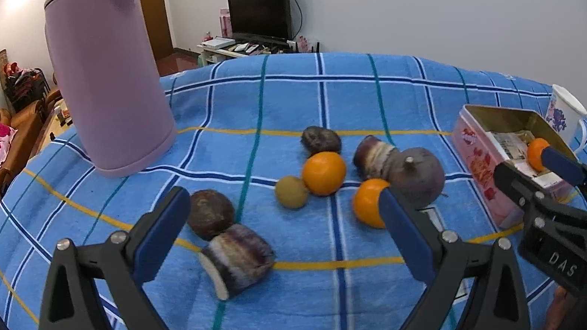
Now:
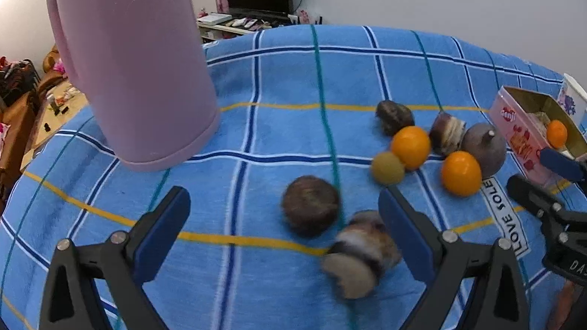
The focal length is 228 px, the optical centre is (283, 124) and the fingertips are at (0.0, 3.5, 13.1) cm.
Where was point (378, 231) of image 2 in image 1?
[235, 242]
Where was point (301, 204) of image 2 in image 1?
[195, 211]
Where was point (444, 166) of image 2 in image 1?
[357, 194]
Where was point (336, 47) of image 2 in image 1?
[282, 76]
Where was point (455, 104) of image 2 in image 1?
[408, 128]
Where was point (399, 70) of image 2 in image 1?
[343, 95]
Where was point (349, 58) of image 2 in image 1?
[293, 86]
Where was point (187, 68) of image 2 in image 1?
[142, 97]
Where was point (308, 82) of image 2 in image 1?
[252, 109]
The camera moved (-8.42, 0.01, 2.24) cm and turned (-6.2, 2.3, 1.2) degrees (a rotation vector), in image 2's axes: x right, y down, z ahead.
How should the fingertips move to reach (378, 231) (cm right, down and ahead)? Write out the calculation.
Same point in image 1: (235, 242)
Lens distortion: too large to triangulate
Estimated depth ≈ 10.7 cm
Right of the camera ≈ 5.2 cm
Down from the camera ≈ 5.9 cm
From the fingertips = (right, down, depth) − fingertips = (5.2, 5.9, 10.7) − (0.0, 3.5, 13.1) = (5.2, 2.4, -2.4) cm
Between the fingers? no
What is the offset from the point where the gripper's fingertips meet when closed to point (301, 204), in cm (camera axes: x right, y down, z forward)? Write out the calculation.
Same point in image 1: (195, 211)
Lens distortion: too large to triangulate
Estimated depth ≈ 13.8 cm
Right of the camera ≈ 1.2 cm
Down from the camera ≈ 5.1 cm
From the fingertips = (right, down, depth) − fingertips = (1.2, 5.1, 13.8) − (0.0, 3.5, 13.1) = (1.2, 1.6, 0.7) cm
Between the fingers? maybe
